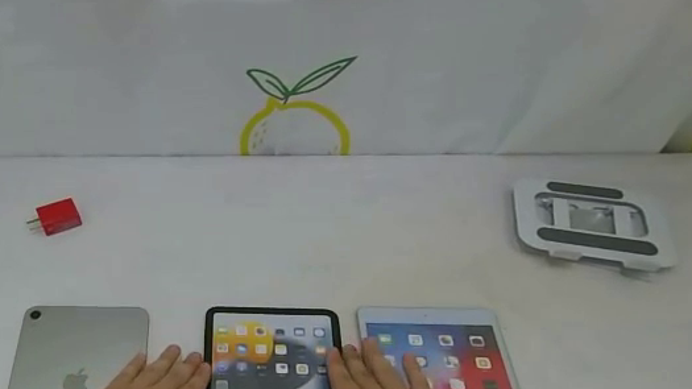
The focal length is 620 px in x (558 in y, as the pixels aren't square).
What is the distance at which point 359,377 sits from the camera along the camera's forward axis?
0.57 m

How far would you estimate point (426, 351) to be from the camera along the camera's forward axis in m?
0.63

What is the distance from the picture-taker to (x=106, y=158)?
73.6cm

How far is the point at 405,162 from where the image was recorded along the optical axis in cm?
82.0

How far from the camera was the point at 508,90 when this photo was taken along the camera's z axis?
2.554 ft

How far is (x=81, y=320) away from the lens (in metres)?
0.59

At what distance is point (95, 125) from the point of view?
2.287ft

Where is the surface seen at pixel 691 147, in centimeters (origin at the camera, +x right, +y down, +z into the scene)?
(37.7, -5.3, 88.3)

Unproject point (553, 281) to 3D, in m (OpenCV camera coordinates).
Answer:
(0.198, 0.100, 0.711)

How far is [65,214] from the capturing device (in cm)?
66.6

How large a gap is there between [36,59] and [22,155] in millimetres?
167

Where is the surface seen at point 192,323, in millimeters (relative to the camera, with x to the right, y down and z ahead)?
(-151, 146, 610)

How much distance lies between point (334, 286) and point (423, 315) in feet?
0.29

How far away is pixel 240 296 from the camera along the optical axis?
641mm
